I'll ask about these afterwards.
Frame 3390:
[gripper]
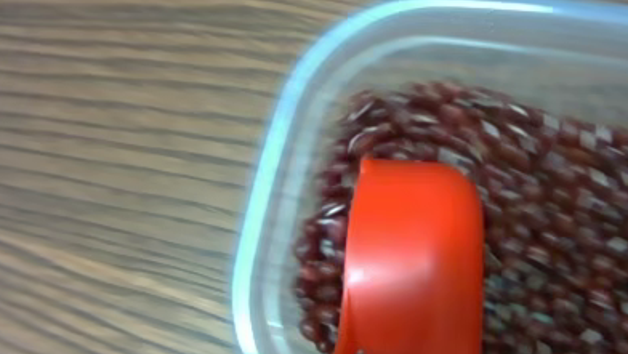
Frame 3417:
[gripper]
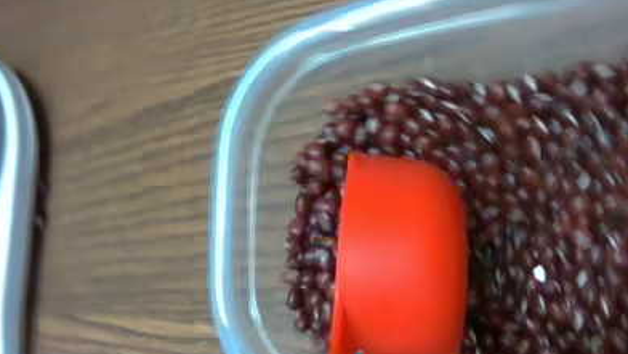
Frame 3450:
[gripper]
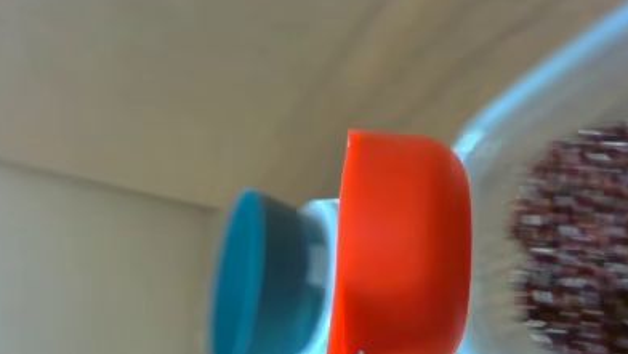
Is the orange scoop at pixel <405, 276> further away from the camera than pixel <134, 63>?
no
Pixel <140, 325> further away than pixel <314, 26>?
yes
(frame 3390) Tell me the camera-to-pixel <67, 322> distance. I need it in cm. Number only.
21.1
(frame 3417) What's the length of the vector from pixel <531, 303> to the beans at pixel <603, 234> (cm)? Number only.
3.0
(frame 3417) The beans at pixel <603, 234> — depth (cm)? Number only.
14.9
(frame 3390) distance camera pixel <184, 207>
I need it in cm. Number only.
21.2
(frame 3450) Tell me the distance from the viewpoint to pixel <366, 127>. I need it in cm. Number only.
51.7
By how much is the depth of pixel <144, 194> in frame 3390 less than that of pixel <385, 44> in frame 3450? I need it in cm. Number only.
30.4
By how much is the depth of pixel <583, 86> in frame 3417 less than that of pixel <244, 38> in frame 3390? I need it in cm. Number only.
7.4
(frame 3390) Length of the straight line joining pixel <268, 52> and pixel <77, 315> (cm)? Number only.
13.2
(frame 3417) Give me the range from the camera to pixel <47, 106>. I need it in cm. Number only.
32.9
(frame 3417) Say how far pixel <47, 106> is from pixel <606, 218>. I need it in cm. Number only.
31.1
